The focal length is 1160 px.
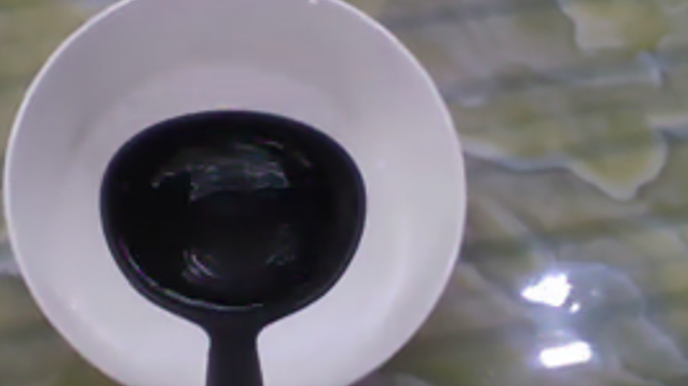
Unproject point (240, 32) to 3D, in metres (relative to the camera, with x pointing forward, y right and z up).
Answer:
(0.507, -0.045, 0.070)

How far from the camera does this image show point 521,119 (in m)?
0.575

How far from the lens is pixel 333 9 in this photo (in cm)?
48.6

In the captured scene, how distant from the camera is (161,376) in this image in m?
0.436

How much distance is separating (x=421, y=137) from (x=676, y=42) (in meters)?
0.178

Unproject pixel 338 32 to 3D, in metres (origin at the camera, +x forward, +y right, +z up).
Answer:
(0.495, -0.002, 0.067)

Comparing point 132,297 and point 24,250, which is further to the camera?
point 132,297

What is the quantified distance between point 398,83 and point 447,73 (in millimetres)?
89

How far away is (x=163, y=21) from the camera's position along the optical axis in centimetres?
48.9

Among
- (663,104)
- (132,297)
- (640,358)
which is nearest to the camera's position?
(132,297)

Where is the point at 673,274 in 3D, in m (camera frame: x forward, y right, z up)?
(0.564, 0.156, -0.039)

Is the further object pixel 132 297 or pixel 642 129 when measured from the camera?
pixel 642 129

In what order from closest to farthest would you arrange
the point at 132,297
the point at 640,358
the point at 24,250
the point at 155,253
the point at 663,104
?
the point at 155,253 → the point at 24,250 → the point at 132,297 → the point at 640,358 → the point at 663,104

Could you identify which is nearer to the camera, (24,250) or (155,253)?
(155,253)

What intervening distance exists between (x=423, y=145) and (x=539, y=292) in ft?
0.351

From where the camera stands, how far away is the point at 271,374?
0.465 m

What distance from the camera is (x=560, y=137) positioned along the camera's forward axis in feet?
1.887

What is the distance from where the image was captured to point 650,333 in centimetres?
55.4

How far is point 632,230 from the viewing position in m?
0.567

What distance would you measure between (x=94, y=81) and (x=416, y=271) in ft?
0.516

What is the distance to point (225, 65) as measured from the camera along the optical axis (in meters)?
0.526

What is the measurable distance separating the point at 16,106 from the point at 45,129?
7.5cm

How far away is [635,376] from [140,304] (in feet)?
0.764
